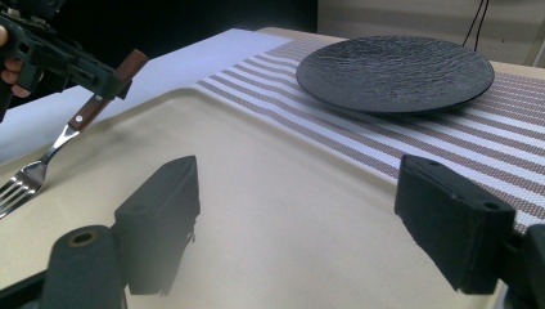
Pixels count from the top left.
Operator: I want to know how far point [519, 156] is from the camera. Answer in inches. Leave out the unit.
Robot: 8.6
Operator: Along the viewing direction, how far away is point [120, 183] (inches)? Leave out the unit.
Robot: 9.9
Operator: What's the z-distance of point [356, 130] from the camera (inches)? Leave out the unit.
Robot: 10.7
Operator: In this picture, how far from the camera is point [501, 260] (inches)? Leave out the unit.
Robot: 2.6
Operator: Tell me the distance from the viewpoint to point [375, 129]. Answer in inches. Leave out the unit.
Robot: 10.6
